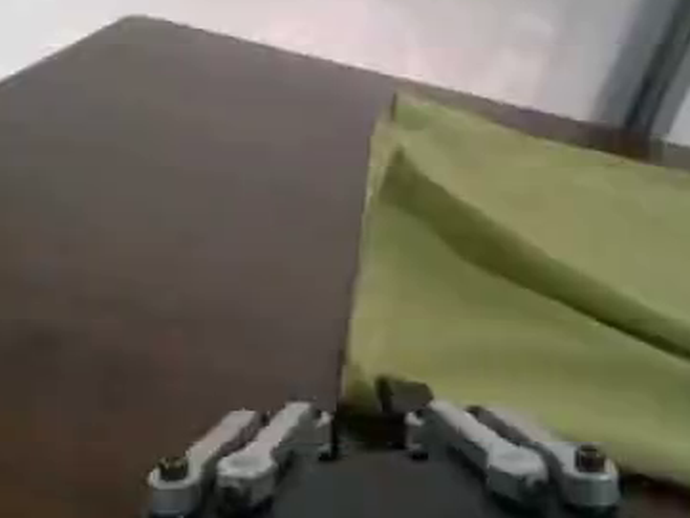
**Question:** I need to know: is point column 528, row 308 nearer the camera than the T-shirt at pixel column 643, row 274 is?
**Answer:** yes

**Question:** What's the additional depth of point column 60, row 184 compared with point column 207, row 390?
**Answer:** 93mm

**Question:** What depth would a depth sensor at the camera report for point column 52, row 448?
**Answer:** 195mm

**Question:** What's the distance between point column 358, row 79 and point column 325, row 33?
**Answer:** 198mm

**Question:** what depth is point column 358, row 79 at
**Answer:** 549mm

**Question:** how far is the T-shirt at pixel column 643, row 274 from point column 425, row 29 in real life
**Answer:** 451mm

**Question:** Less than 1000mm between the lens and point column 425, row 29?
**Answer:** yes

